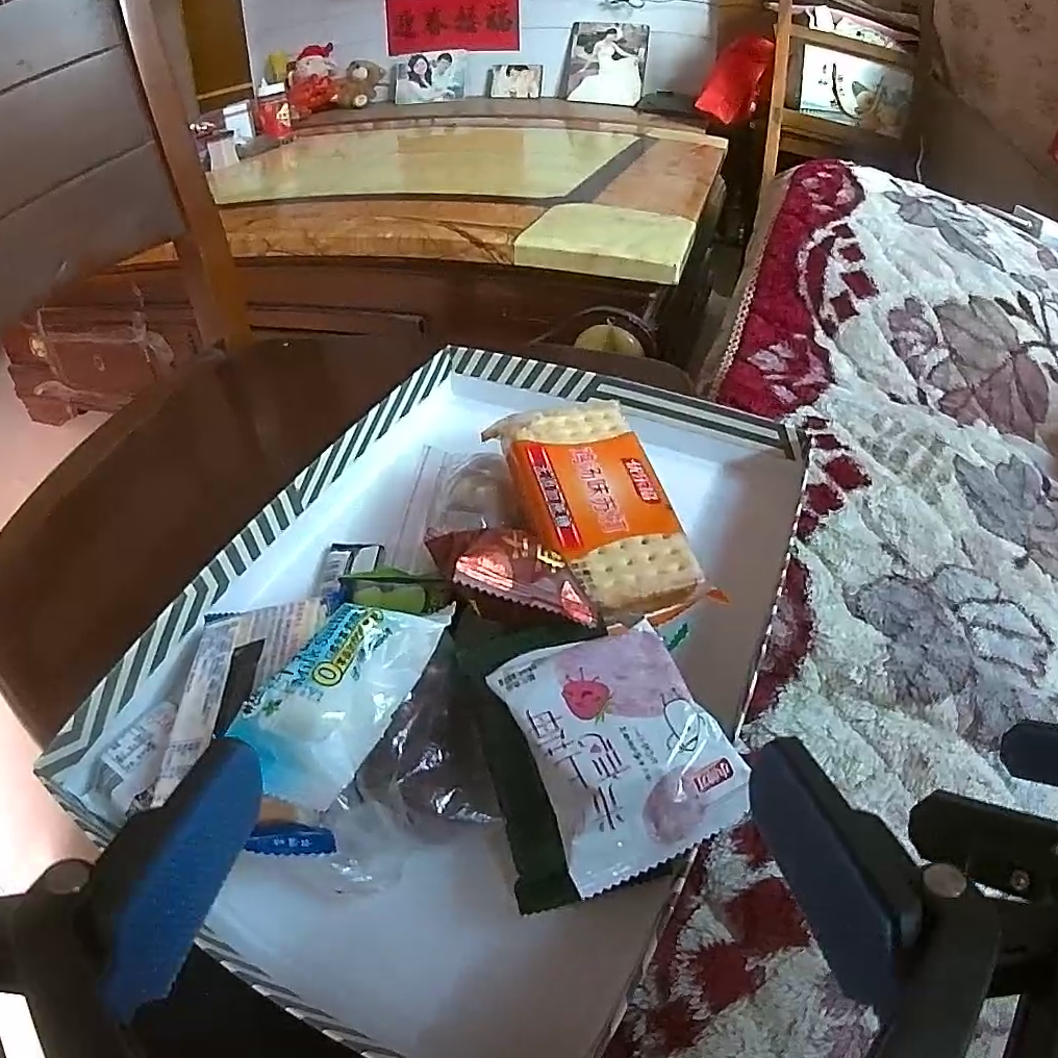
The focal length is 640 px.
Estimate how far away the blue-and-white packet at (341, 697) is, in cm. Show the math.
True size ≈ 3.5 cm
Edge pixels: (294, 657), (384, 735)
Apparent size = √((384 − 294)² + (735 − 657)²) = 119 px
Distance from the camera = focal length × true size ÷ apparent size = 640 × 3.5 ÷ 119 = 18.8 cm
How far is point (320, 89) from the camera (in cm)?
175.3
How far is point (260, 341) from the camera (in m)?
0.49
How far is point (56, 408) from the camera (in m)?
1.17
